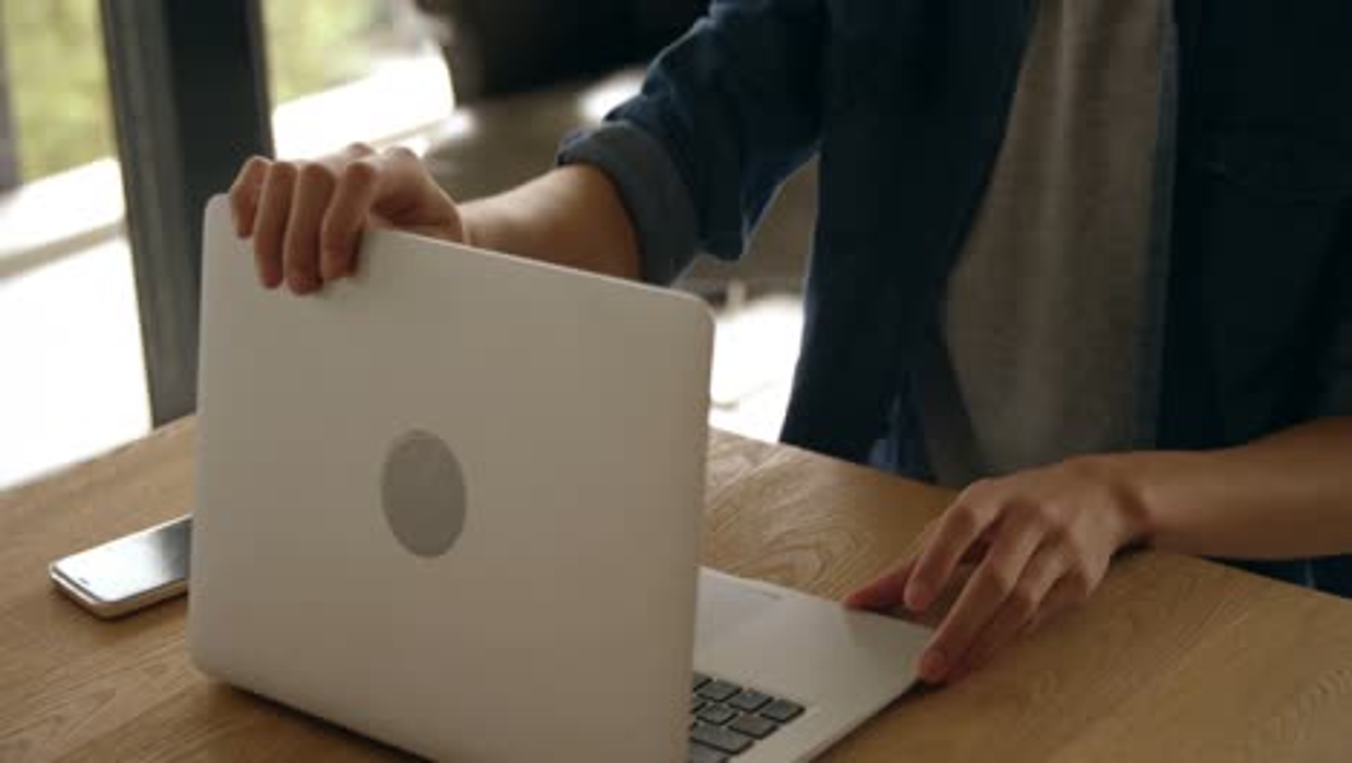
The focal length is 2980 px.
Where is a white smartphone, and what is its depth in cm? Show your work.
Location: (128, 570)
Opposite edges: (65, 591), (189, 547)
Span in the image = sqrt((189 - 65)**2 + (591 - 547)**2) = 132 px
Actual span ~ 8.0 cm
Depth = focal length * actual span / span in the image = 2980 * 8.0 / 132 = 180.6 cm
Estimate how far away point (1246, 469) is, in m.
1.863
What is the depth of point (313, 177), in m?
1.654
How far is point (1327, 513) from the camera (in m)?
1.877
